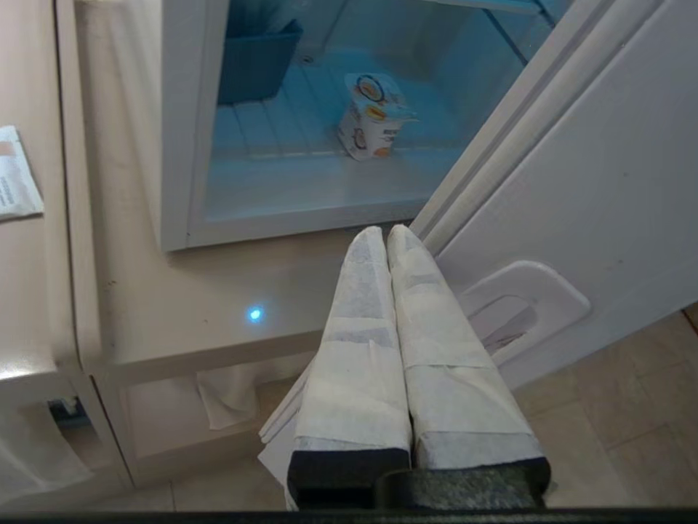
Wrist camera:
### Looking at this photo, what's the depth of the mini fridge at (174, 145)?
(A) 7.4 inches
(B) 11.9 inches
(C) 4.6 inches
B

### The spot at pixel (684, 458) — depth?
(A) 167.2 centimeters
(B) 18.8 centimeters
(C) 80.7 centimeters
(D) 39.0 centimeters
A

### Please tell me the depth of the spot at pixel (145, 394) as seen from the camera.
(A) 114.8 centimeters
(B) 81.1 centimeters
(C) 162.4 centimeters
B

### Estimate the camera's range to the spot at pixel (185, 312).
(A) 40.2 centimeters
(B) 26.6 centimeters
A

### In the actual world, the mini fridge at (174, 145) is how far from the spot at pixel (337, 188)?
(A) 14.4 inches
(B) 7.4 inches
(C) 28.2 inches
B

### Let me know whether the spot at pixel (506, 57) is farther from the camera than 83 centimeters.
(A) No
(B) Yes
A

